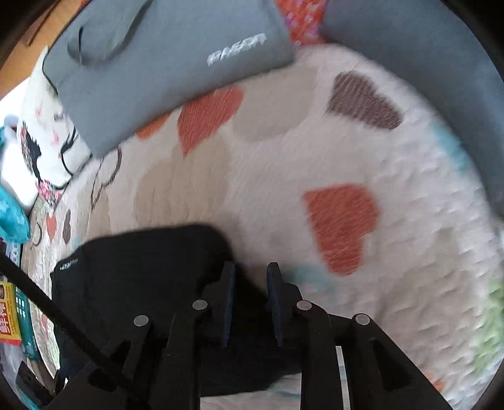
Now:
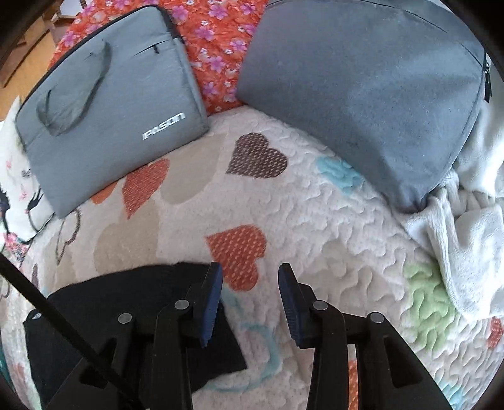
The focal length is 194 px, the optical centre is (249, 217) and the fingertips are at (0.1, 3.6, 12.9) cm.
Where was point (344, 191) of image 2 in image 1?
[457, 172]
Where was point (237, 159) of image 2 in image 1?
[339, 97]
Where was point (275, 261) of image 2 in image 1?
[386, 240]
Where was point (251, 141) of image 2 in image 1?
[355, 79]
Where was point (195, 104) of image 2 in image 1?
[278, 28]
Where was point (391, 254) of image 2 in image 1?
[486, 262]
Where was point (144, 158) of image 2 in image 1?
[207, 85]
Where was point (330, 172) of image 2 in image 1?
[444, 144]
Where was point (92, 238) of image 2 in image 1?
[135, 179]
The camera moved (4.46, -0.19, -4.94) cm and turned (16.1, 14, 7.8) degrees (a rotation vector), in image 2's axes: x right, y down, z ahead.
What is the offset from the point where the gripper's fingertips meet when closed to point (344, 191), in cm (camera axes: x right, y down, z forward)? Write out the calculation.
Same point in image 1: (457, 172)
Lens distortion: too large to triangulate
Estimated depth ≈ 18.2 cm
Right of the camera ≈ 9.8 cm
Down from the camera ≈ -2.7 cm
Offset = (right, down, depth) - fingertips = (9.8, -2.7, 18.2) - (0.1, 3.6, 12.9) = (9.7, -6.3, 5.3) cm
Between the fingers? no
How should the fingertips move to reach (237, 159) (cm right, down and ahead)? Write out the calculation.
Same point in image 1: (339, 97)
Lens distortion: too large to triangulate
Estimated depth ≈ 22.4 cm
Right of the camera = (x - centre x) · depth / focal length = (237 - 249) · 22.4 / 194 = -1.4 cm
Down from the camera = (y - centre y) · depth / focal length = (159 - 217) · 22.4 / 194 = -6.7 cm
Offset = (right, down, depth) - fingertips = (-1.4, -6.7, 22.4) - (0.1, 3.6, 12.9) = (-1.5, -10.3, 9.5) cm
Between the fingers? no
